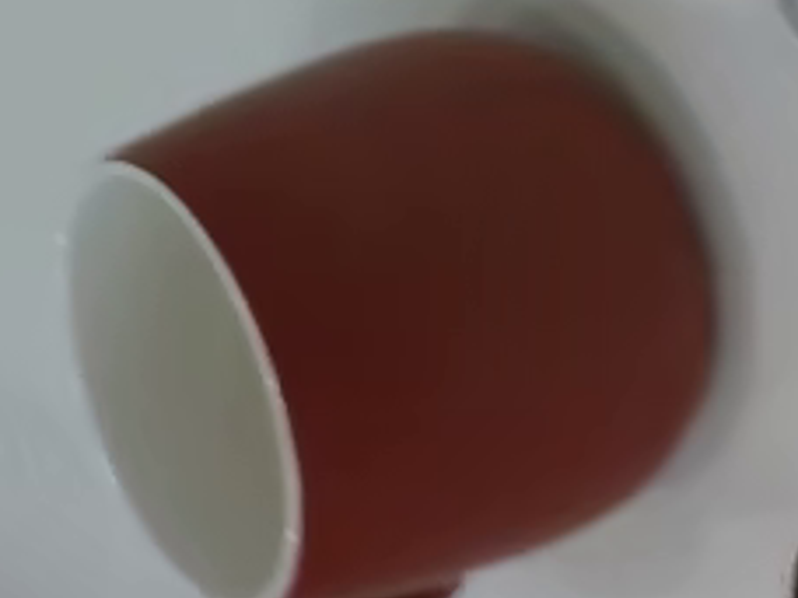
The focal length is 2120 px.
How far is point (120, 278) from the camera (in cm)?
38.1
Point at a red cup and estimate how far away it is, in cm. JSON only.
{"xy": [390, 295], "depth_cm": 33.0}
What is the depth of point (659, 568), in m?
0.40
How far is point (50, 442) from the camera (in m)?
0.66
